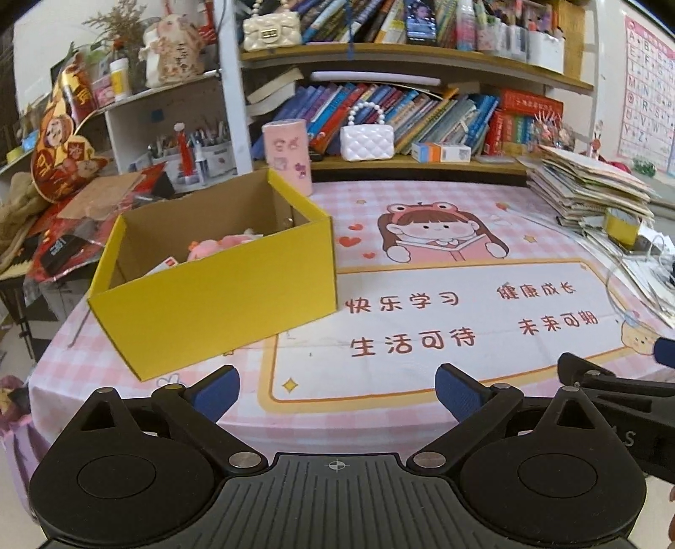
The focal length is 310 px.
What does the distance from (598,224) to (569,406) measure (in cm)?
67.7

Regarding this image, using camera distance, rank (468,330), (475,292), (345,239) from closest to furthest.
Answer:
(468,330), (475,292), (345,239)

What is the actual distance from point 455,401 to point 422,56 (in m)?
0.779

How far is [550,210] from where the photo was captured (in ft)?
1.914

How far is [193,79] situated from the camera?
58.4 cm

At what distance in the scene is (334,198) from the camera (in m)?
0.625

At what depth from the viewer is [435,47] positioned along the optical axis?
54.7 cm

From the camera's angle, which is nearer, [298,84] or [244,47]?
[244,47]

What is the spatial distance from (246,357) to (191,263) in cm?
11.8

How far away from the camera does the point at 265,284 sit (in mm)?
291

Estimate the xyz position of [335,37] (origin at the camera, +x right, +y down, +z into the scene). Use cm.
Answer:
(-0.7, -59.4, 56.1)

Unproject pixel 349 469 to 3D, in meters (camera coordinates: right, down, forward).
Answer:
(0.002, 0.036, 0.057)

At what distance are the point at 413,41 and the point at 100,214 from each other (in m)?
0.818

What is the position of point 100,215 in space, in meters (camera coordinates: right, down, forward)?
(-0.540, -0.173, 0.550)

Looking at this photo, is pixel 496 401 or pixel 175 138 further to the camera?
pixel 175 138

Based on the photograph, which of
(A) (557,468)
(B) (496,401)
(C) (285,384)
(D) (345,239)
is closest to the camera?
(A) (557,468)

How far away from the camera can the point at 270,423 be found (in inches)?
9.90

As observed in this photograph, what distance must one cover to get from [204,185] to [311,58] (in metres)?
0.438

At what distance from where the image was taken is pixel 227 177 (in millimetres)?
794

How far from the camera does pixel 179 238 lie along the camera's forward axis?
423 millimetres

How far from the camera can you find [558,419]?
0.221 ft

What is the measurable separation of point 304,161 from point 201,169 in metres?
0.348
